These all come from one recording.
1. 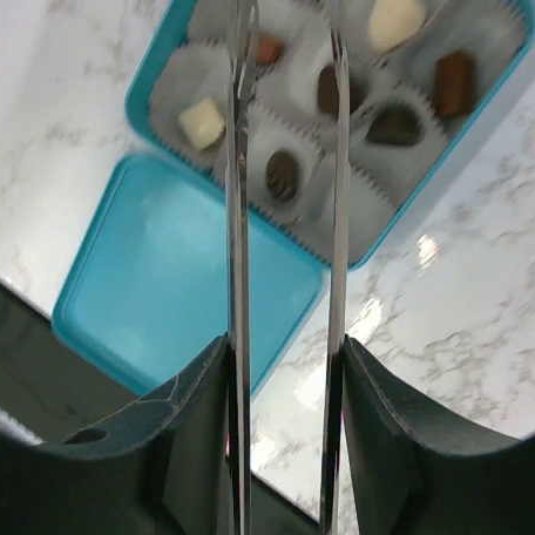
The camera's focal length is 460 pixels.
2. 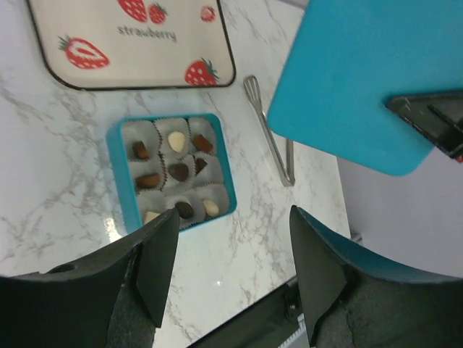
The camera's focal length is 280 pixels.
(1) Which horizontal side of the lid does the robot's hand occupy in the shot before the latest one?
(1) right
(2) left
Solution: (1)
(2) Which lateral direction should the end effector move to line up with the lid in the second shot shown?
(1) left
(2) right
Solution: (2)
